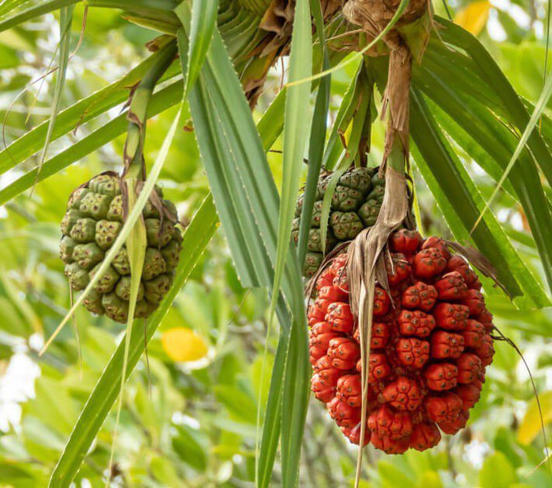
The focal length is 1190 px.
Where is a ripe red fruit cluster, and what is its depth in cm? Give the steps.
Location: (403, 347)
Edges: (375, 446), (436, 238)
Size in pixels = √((436 − 375)² + (446 − 238)²) = 217 px
True size ≈ 18.0 cm
Depth = focal length × true size ÷ size in pixels = 1190 × 18.0 ÷ 217 = 98.7 cm
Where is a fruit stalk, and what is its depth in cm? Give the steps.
Location: (141, 114)
Edges: (125, 177), (167, 44)
Size in pixels = √((167 − 125)² + (177 − 44)²) = 139 px
True size ≈ 11.5 cm
Depth = focal length × true size ÷ size in pixels = 1190 × 11.5 ÷ 139 = 98.5 cm
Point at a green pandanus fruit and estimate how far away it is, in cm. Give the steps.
Location: (111, 216)
Edges: (111, 316), (164, 46)
Size in pixels = √((164 − 111)² + (316 − 46)²) = 275 px
True size ≈ 22.9 cm
Depth = focal length × true size ÷ size in pixels = 1190 × 22.9 ÷ 275 = 99.1 cm
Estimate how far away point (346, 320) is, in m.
0.991
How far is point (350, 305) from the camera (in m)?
0.999
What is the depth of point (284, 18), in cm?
106.4
